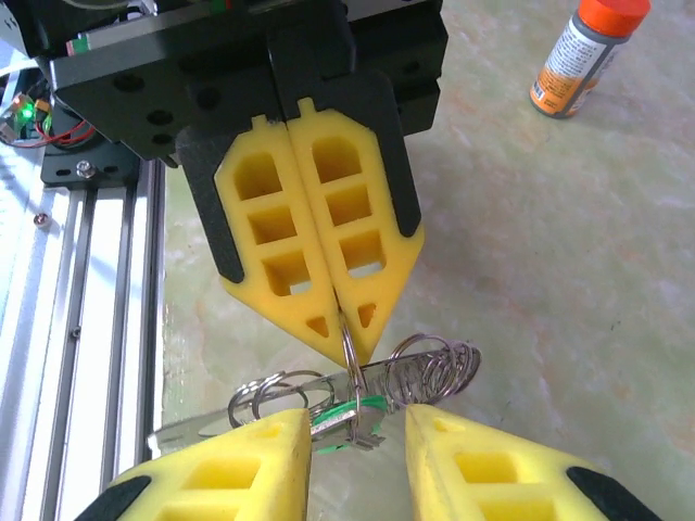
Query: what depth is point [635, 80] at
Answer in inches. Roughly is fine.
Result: 19 in or so.
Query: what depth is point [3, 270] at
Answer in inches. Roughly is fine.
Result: 12 in or so.
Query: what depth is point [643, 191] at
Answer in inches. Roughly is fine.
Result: 15 in or so.
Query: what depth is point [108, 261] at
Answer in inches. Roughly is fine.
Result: 12 in or so.
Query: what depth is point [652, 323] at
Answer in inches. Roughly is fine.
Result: 13 in or so.
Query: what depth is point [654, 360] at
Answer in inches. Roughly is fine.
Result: 12 in or so.
